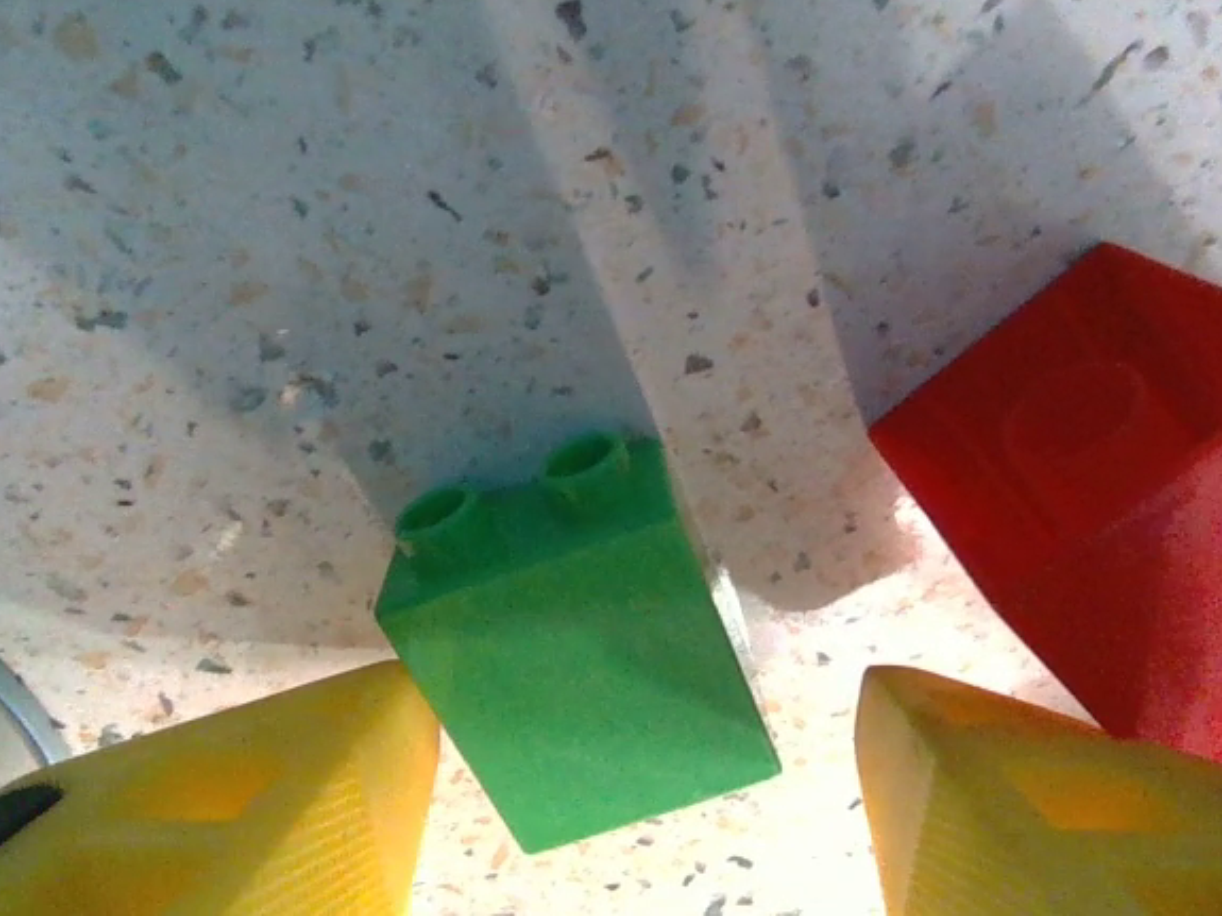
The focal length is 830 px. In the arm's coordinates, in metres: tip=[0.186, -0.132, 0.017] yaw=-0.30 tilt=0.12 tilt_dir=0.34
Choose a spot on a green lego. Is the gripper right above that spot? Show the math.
Green lego: at (570, 640)
Going straight down, the gripper lands at: (644, 708)
Error right in the picture ~ -0.008 m
Error up in the picture ~ 0.014 m
Picture right, in the arm's axes = (cos(yaw), sin(yaw)) = (cos(-0.30), sin(-0.30)) = (0.955, -0.296)
Picture up, in the arm's axes = (-sin(yaw), cos(yaw)) = (0.296, 0.955)
Move = error right * picture right + error up * picture up = -0.008 * (0.955, -0.296) + 0.014 * (0.296, 0.955) = (-0.003, 0.016) m
Target = tip + move = (0.186, -0.132) + (-0.003, 0.016) = (0.183, -0.116) m
Distance to move = sqrt((-0.003)**2 + 0.016**2) = 0.016 m
Lined up (within 0.02 m)? 0.016 < 0.02, so yes
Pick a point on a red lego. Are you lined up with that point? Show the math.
Red lego: at (1144, 513)
Going straight down, the gripper lands at: (644, 708)
Error right in the picture ~ 0.039 m
Error up in the picture ~ 0.034 m
Picture right, in the arm's axes = (cos(yaw), sin(yaw)) = (cos(-0.30), sin(-0.30)) = (0.955, -0.296)
Picture up, in the arm's axes = (-sin(yaw), cos(yaw)) = (0.296, 0.955)
Move = error right * picture right + error up * picture up = 0.039 * (0.955, -0.296) + 0.034 * (0.296, 0.955) = (0.047, 0.021) m
Target = tip + move = (0.186, -0.132) + (0.047, 0.021) = (0.233, -0.111) m
Distance to move = sqrt(0.047**2 + 0.021**2) = 0.051 m
Lined up (within 0.02 m)? 0.051 >= 0.02, so no
